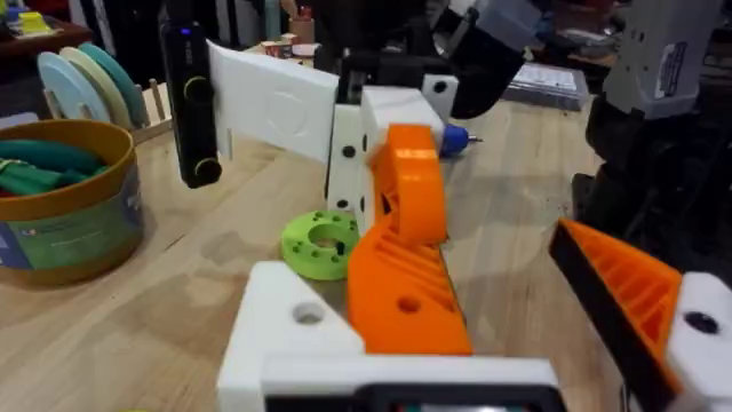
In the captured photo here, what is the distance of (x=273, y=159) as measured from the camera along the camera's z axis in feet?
1.842

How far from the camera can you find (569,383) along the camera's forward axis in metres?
0.320

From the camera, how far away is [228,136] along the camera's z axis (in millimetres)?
306

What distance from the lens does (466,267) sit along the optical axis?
0.416 m

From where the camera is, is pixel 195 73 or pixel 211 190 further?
pixel 211 190

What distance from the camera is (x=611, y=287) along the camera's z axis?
162 millimetres

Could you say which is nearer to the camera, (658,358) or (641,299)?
(658,358)

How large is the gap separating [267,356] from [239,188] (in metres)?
0.409

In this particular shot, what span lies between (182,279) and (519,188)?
16.38 inches

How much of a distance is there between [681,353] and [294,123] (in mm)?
226

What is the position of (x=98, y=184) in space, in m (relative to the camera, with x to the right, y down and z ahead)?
(-0.207, -0.020, 0.327)

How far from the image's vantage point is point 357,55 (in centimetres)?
23.2

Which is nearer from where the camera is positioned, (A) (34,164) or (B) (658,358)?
(B) (658,358)

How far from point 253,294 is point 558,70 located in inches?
37.20

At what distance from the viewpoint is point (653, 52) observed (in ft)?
1.089

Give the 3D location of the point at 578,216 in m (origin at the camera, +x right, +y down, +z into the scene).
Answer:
(0.248, 0.008, 0.480)

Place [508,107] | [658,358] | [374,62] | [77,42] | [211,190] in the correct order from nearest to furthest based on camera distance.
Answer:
[658,358]
[374,62]
[211,190]
[508,107]
[77,42]

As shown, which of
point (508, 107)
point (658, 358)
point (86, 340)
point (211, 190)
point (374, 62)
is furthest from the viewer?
point (508, 107)

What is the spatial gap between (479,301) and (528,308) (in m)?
0.045

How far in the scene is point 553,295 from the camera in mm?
395

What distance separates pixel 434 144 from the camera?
18.8cm

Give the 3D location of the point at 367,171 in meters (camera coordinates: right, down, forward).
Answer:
(0.003, -0.021, 0.225)
